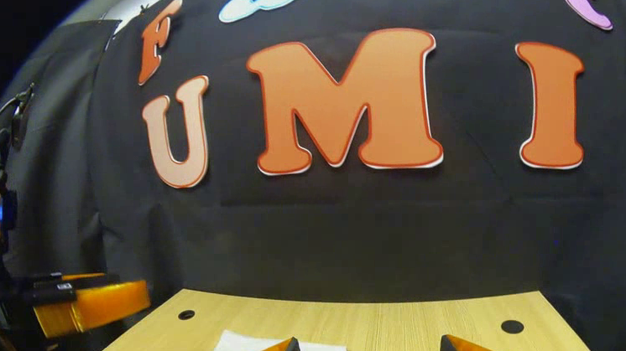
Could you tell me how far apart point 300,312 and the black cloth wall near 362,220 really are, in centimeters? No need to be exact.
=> Around 31 centimeters.
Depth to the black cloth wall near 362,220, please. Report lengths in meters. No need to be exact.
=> Around 0.52 meters.
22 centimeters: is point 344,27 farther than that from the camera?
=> Yes.
